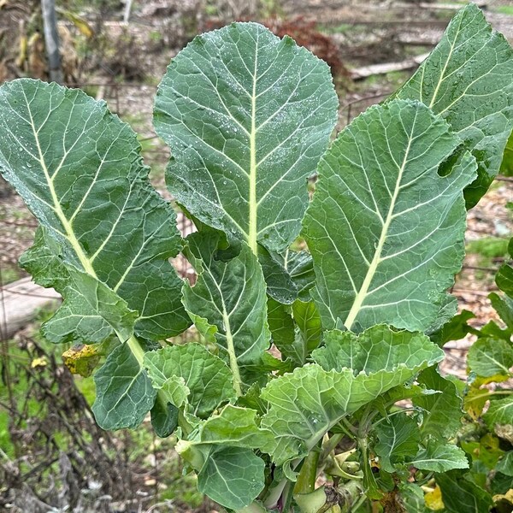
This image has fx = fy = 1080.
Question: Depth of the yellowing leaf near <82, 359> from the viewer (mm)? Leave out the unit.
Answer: 1339

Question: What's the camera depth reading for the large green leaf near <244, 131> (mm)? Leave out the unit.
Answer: 1275

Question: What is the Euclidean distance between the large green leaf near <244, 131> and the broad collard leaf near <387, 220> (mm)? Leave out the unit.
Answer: 213

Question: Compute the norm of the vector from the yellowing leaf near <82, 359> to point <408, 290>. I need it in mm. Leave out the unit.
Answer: 428

